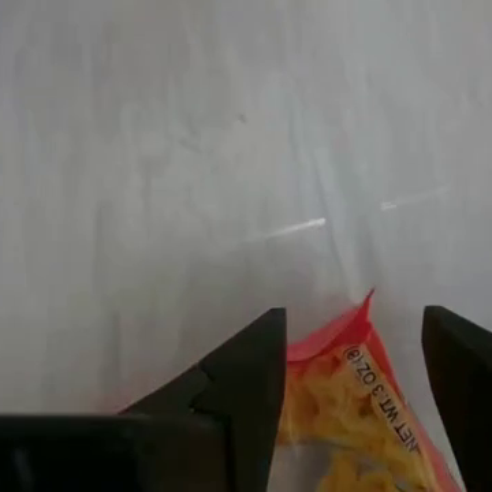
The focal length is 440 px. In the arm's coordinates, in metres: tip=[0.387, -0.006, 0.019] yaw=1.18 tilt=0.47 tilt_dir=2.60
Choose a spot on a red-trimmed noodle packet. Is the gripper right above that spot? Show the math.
Red-trimmed noodle packet: at (350, 410)
Spot straight below the gripper: (350, 321)
Gap right in the image ≈ -0.001 m
Gap up in the image ≈ -0.021 m
Image right, in the arm's axes = (cos(yaw), sin(yaw)) = (cos(1.18), sin(1.18)) = (0.381, 0.925)
Image up, in the arm's axes = (-sin(yaw), cos(yaw)) = (-0.925, 0.381)
Move = gap right × image right + gap up × image up = -0.001 × (0.381, 0.925) + (-0.021) × (-0.925, 0.381) = (0.019, -0.009) m
New position = tip + move = (0.387, -0.006) + (0.019, -0.009) = (0.406, -0.015) m
Distance to move = √(0.019² + (-0.009)²) = 0.021 m
Lined up (within 0.02 m)? 0.021 ≥ 0.02, so no
